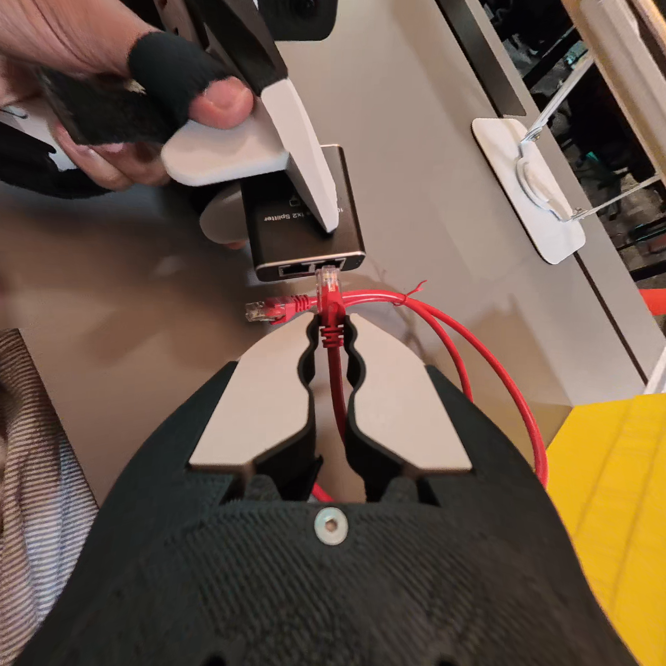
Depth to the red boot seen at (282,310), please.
15.8 cm.
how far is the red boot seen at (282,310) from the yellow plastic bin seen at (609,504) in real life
24.6 cm.
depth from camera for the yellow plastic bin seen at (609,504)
18.3 cm.
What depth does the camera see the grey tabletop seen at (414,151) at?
30.3 cm.
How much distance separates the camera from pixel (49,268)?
13.6 cm.
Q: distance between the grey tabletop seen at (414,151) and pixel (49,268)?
32.6 cm.
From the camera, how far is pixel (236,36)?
10.5 cm.
